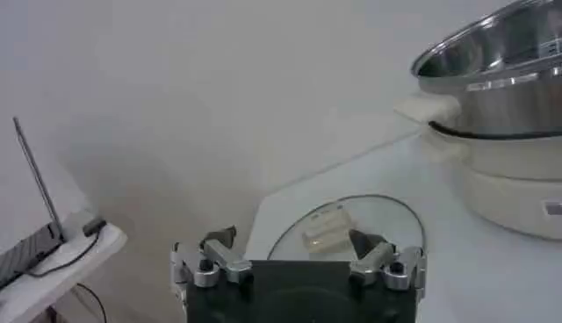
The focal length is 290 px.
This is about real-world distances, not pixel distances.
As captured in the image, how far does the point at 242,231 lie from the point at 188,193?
203 millimetres

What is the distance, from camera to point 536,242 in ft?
1.128

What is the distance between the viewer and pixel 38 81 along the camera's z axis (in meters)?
0.769

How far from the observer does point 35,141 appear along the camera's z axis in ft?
2.797

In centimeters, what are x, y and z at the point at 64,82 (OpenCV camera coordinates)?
(-57.0, -20.9, 76.3)

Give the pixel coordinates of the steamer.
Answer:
[500,61]

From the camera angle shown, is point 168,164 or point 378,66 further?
point 168,164

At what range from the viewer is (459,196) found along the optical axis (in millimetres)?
465

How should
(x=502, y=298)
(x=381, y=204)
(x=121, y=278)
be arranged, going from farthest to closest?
(x=121, y=278)
(x=381, y=204)
(x=502, y=298)

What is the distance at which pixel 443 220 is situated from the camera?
1.452 ft

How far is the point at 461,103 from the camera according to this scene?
0.304 meters

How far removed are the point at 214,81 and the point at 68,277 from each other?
49.6 cm

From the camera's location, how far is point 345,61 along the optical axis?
2.153ft

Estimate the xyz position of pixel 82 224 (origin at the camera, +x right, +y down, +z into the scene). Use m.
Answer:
(-0.440, 0.140, 0.643)

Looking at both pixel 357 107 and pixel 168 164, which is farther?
pixel 168 164

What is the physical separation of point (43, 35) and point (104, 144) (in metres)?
0.299

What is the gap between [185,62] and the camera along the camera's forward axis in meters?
0.702

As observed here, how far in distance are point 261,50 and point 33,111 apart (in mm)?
674

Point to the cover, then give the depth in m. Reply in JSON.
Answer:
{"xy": [342, 230], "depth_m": 0.500}
